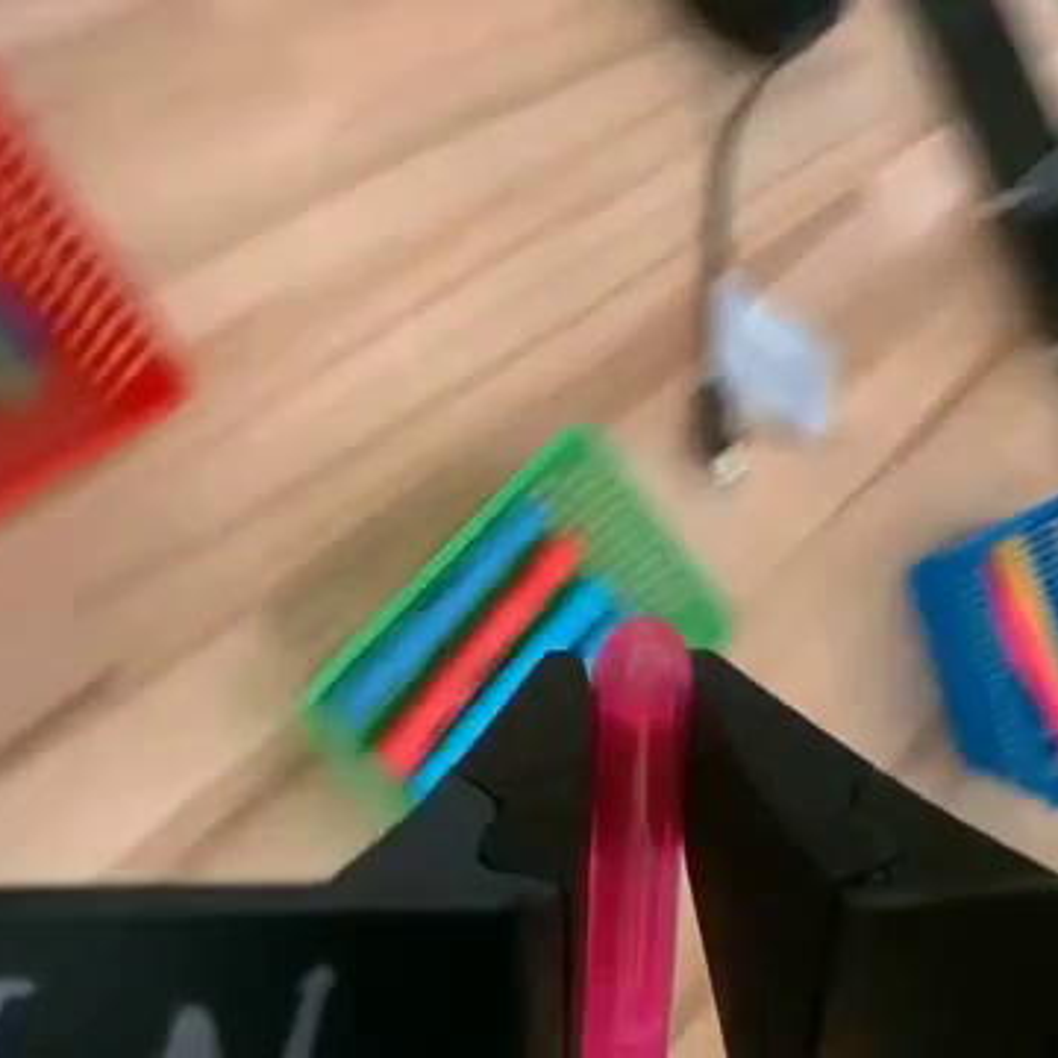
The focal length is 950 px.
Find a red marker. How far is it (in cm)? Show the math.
Position in the image: (448, 692)
Endpoints: (389, 765), (572, 539)
Span in pixels = sqrt((572 - 389)**2 + (765 - 539)**2) = 291 px
Physical span ~ 11.9 cm
Depth = focal length * physical span / span in pixels = 950 * 11.9 / 291 = 38.8 cm
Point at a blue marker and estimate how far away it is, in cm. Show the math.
Position in the image: (586, 603)
Endpoints: (415, 772), (607, 586)
Span in pixels = sqrt((607 - 415)**2 + (772 - 586)**2) = 267 px
Physical span ~ 11.3 cm
Depth = focal length * physical span / span in pixels = 950 * 11.3 / 267 = 40.2 cm
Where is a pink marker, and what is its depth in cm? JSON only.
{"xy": [645, 671], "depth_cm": 9.6}
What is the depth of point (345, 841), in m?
0.365
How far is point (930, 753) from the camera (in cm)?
53.9
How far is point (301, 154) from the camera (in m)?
0.380
